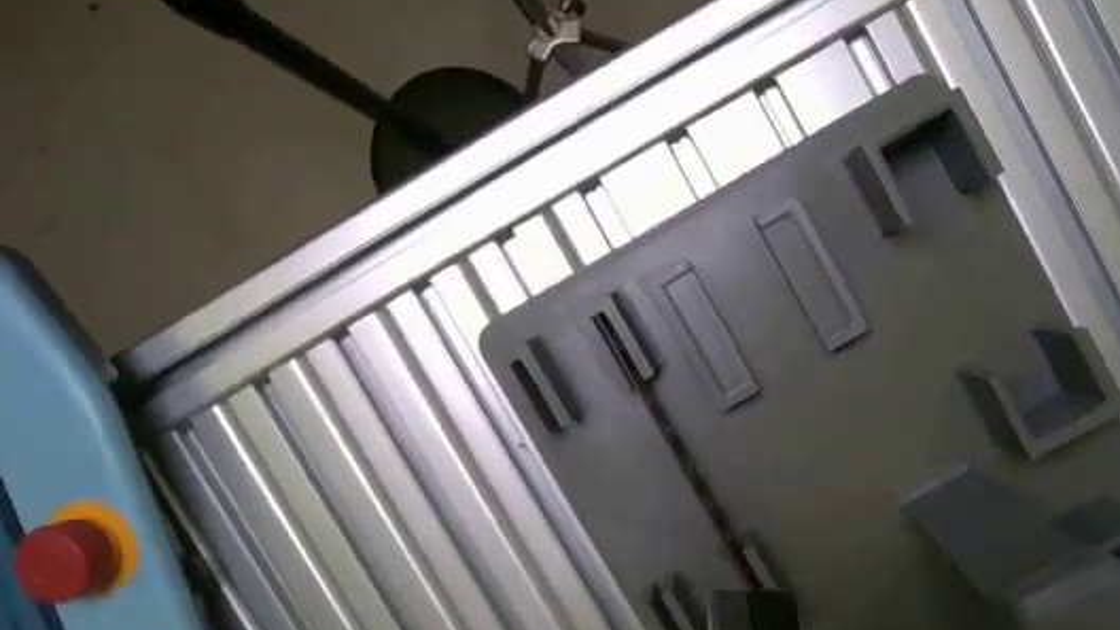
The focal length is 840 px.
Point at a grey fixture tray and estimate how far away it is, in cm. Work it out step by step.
Pixel: (802, 325)
Edge pixels: (632, 601), (1088, 338)
Apparent size = sqrt((1088 - 632)^2 + (601 - 338)^2) = 526 px
Physical size: about 19.9 cm
Depth = focal length * physical size / apparent size = 840 * 19.9 / 526 = 31.8 cm
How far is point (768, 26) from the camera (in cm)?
32.8
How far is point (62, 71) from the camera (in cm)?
112.5
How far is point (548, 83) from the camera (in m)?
0.87
